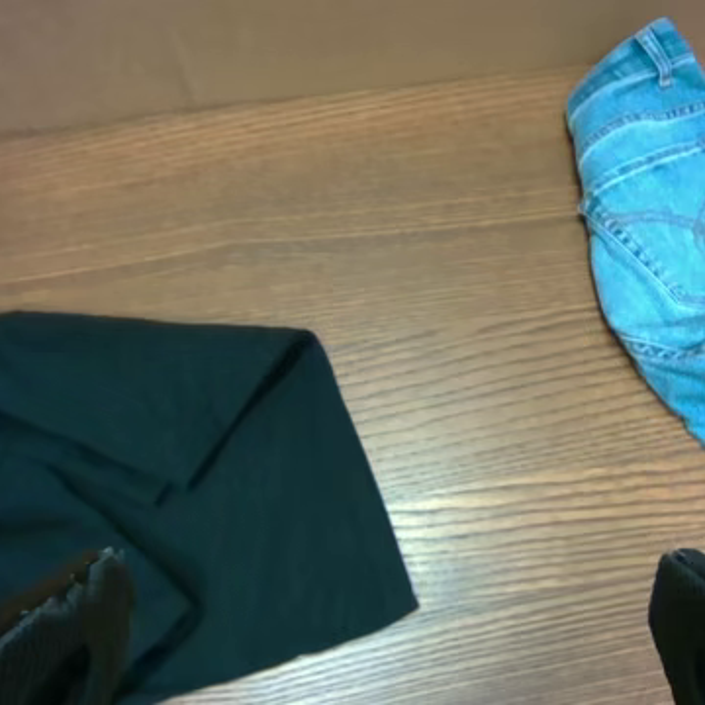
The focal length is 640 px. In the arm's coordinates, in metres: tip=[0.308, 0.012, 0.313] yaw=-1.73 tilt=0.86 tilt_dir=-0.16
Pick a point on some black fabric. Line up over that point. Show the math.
Black fabric: pixel (141, 437)
Where the gripper would land: (391, 629)
Error right in the image: about -0.171 m
Error up in the image: about 0.120 m
Image right, in the arm's axes = (cos(yaw), sin(yaw)) = (cos(-1.73), sin(-1.73)) = (-0.159, -0.987)
Image up, in the arm's axes = (-sin(yaw), cos(yaw)) = (0.987, -0.159)
Move = error right * image right + error up * image up = -0.171 * (-0.159, -0.987) + 0.120 * (0.987, -0.159) = (0.146, 0.150) m
New position = tip + move = (0.308, 0.012) + (0.146, 0.150) = (0.454, 0.162) m
Distance to move = sqrt(0.146^2 + 0.150^2) = 0.209 m
Already lined up (within 0.02 m)? 0.209 >= 0.02, so no
